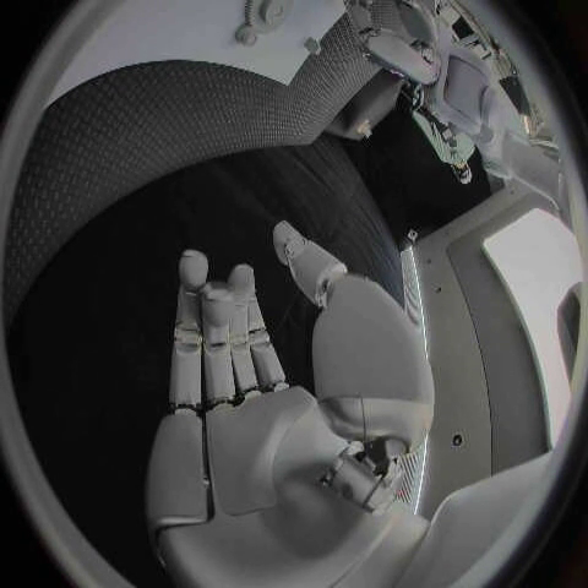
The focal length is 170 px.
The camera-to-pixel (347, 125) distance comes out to one hundred centimetres.
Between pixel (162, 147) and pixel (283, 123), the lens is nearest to pixel (162, 147).
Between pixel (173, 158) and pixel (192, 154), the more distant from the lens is pixel (192, 154).
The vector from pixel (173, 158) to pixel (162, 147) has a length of three centimetres.
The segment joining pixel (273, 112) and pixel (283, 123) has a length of eight centimetres.
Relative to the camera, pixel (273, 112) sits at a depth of twenty-eight centimetres.
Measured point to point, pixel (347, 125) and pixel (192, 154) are one hundred thirty-two centimetres apart.
